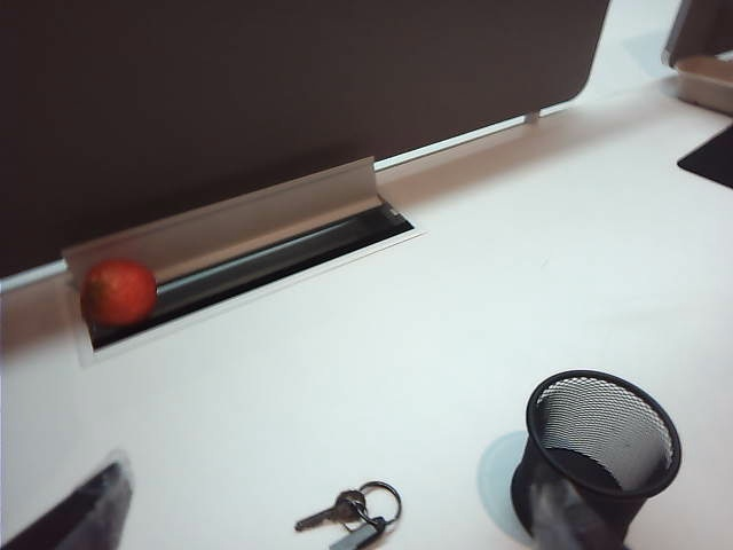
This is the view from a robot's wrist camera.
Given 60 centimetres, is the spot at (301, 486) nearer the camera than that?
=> yes
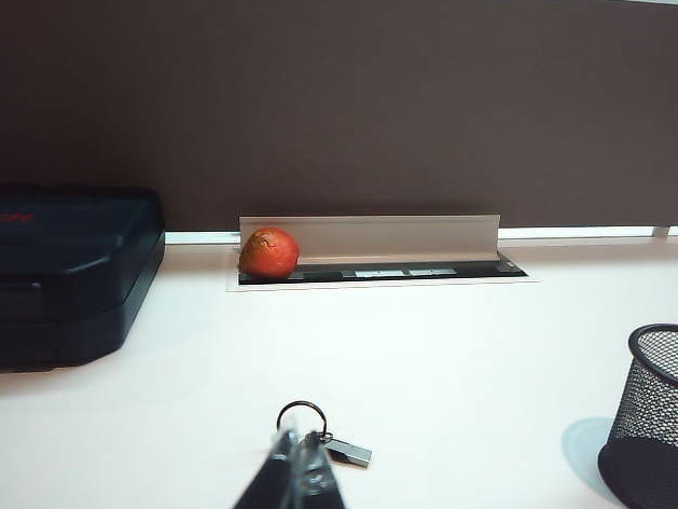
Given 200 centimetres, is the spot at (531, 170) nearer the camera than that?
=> yes
